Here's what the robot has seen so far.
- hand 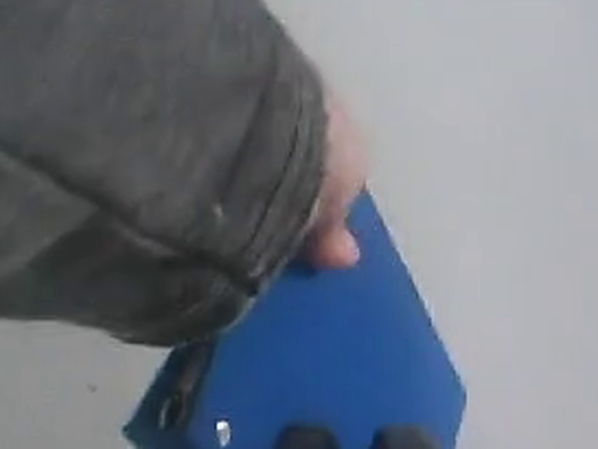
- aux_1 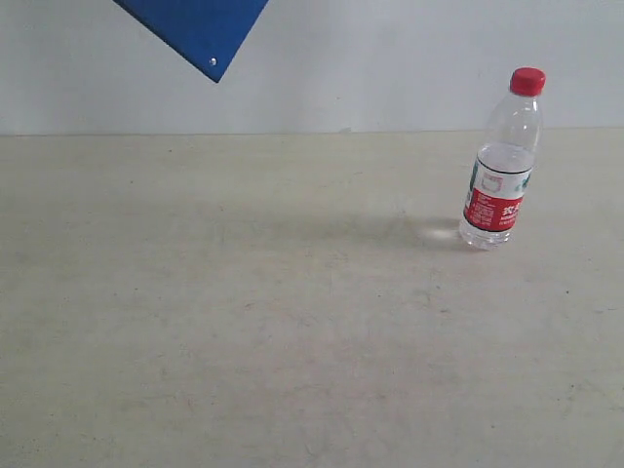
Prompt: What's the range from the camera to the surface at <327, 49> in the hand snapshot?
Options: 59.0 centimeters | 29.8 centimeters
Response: 59.0 centimeters

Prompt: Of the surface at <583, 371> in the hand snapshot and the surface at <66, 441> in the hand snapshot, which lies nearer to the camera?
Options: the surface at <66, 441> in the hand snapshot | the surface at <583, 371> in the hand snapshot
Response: the surface at <66, 441> in the hand snapshot

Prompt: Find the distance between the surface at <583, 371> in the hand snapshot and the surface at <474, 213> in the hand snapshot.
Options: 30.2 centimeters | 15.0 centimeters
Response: 15.0 centimeters

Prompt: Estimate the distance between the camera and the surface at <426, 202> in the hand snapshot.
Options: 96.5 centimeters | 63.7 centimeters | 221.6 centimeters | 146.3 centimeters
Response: 63.7 centimeters

